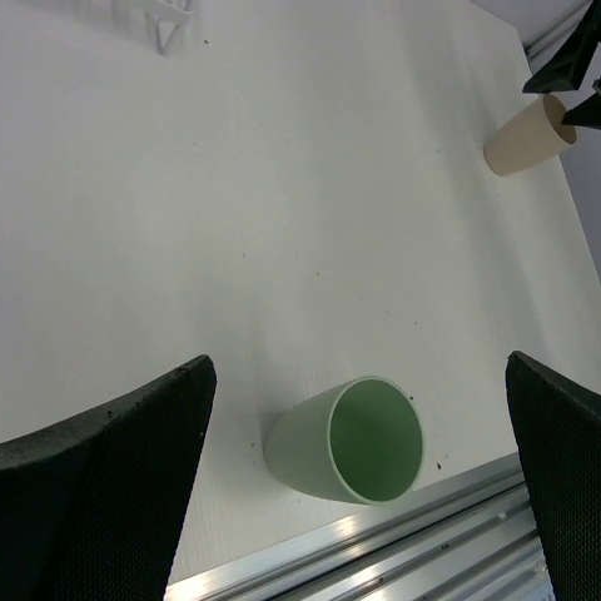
Vertical direction of the mint cup @ (348,445) from the beige cup @ (535,137) in the frame: down
If the robot picked up the beige cup @ (535,137), it would carry it to the mint cup @ (348,445) by moving it to the left in the frame.
the mint cup @ (348,445) is the destination; in depth from the camera, the beige cup @ (535,137) goes closer
